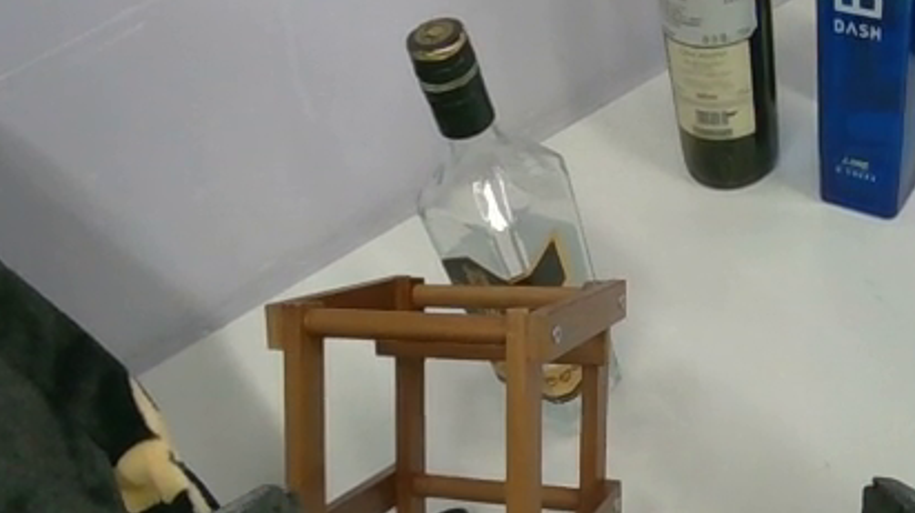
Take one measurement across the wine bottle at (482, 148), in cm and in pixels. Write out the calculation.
Actual span ≈ 13.7 cm
Endpoints: (450, 19), (517, 284)
Span in pixels = √((517 - 450)² + (284 - 19)²) = 273 px
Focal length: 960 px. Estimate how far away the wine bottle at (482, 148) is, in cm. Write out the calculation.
Distance = focal length × actual span / span in pixels = 960 × 13.7 / 273 = 48.2 cm
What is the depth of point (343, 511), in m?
0.474
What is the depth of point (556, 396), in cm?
59.4
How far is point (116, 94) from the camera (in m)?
0.628
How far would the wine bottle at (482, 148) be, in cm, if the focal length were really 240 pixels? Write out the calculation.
Distance = focal length × actual span / span in pixels = 240 × 13.7 / 273 = 12.0 cm
